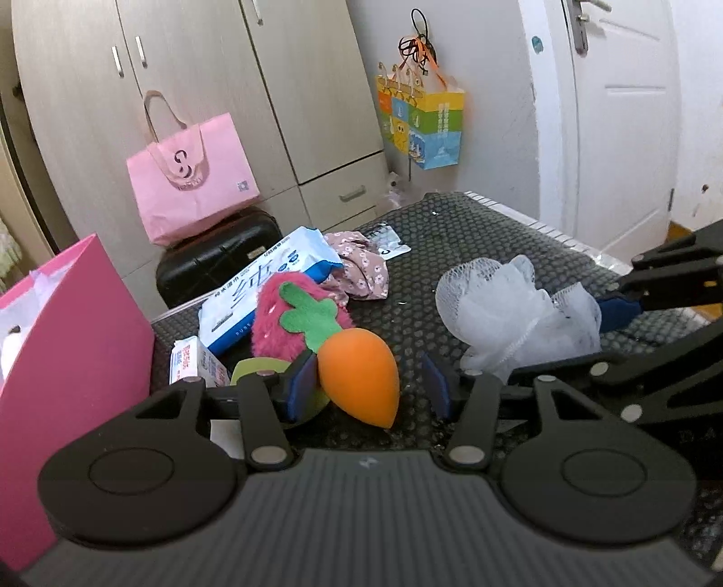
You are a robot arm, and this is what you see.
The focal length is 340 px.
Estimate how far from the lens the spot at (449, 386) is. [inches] Roughly 4.1 inches from the viewpoint.
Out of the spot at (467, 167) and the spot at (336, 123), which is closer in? the spot at (467, 167)
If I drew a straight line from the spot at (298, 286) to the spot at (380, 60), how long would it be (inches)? My estimate is 40.0 inches.
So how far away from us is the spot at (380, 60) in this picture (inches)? That's 36.3 inches.
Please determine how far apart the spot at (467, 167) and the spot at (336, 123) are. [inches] Estimated: 18.4 inches.
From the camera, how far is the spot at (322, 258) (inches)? Close to 8.9 inches.
